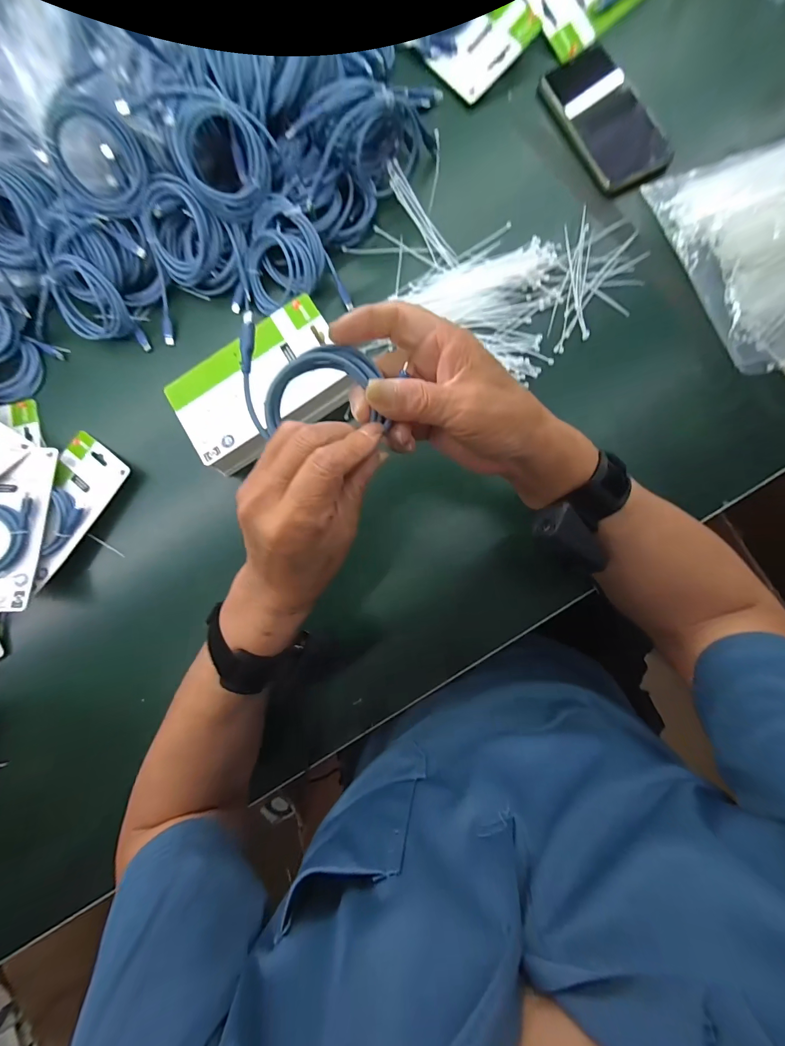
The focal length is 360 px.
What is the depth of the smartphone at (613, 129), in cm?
38.6
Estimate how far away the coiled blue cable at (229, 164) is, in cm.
35.1
